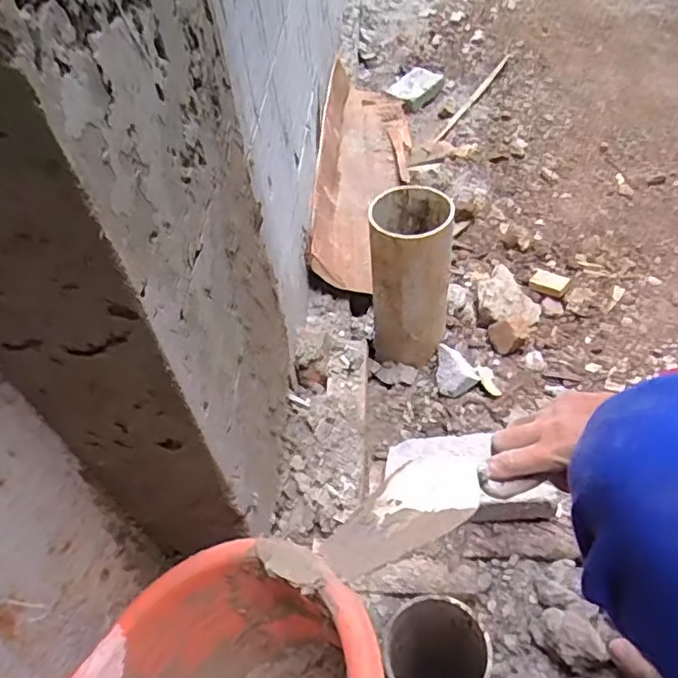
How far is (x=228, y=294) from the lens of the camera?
0.526 metres

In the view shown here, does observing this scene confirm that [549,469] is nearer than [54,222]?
No

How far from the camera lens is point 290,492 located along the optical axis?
0.747m

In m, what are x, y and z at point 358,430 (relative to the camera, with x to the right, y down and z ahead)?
(0.028, 0.128, 0.821)

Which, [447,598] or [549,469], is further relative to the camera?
[447,598]

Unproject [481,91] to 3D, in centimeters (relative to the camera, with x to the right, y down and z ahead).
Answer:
(36.0, -62.7, 149.1)

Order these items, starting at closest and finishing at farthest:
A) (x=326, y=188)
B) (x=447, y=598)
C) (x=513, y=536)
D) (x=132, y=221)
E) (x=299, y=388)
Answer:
(x=132, y=221) → (x=447, y=598) → (x=513, y=536) → (x=299, y=388) → (x=326, y=188)

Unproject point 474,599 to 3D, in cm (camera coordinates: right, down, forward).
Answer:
(16.4, 31.3, 70.7)

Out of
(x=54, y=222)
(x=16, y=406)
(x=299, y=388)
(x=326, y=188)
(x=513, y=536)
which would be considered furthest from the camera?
(x=326, y=188)

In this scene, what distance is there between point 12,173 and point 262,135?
0.458m

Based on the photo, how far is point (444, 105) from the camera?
4.865 feet

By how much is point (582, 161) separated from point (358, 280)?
618mm

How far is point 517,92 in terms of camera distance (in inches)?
58.65

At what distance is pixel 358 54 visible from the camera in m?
1.696

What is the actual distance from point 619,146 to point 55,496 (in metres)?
1.329

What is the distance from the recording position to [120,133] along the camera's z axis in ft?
1.032

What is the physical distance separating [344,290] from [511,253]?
32.4 cm

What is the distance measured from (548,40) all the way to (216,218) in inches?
60.72

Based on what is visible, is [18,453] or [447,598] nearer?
[18,453]

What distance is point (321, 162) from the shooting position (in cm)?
117.2

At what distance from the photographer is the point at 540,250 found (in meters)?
1.097

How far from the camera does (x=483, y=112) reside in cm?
143.8

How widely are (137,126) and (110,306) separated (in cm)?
10.4
